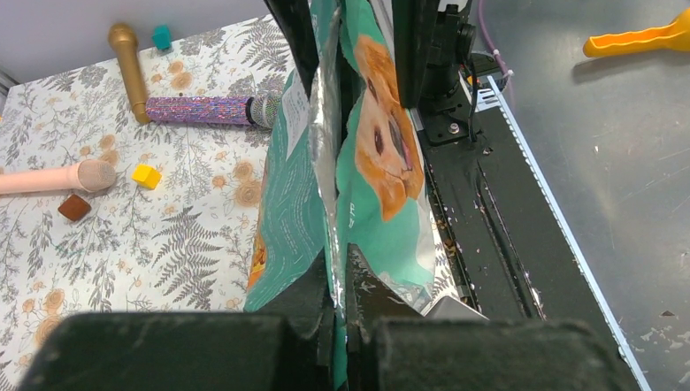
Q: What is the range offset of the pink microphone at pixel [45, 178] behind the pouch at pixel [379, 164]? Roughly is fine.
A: About 360 mm further away.
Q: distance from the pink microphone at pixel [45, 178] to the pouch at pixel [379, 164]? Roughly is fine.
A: 595 mm or so.
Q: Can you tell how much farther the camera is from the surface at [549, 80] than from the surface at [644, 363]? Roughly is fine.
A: The surface at [549, 80] sits 172 mm further back.
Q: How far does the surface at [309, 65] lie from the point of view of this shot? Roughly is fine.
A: 129 mm, roughly.
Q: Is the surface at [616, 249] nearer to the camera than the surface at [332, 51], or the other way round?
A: The surface at [332, 51], by the look of it.
